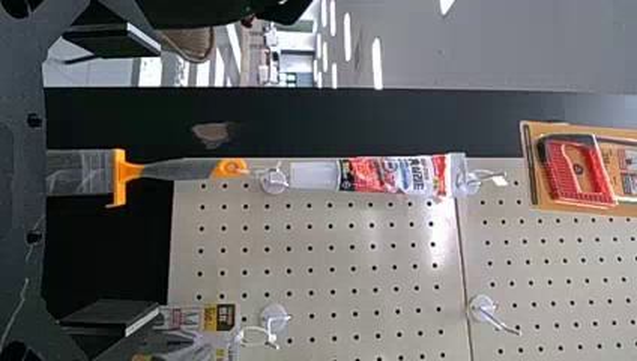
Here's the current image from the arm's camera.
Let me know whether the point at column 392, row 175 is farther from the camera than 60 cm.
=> no
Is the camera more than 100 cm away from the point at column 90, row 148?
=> no
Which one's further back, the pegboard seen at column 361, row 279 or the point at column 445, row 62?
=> the point at column 445, row 62
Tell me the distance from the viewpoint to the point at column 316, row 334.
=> 42.0 cm
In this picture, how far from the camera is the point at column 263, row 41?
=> 282.7 cm
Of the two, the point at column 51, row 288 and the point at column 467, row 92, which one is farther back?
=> the point at column 467, row 92
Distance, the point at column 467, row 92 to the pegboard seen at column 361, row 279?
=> 36.5 cm
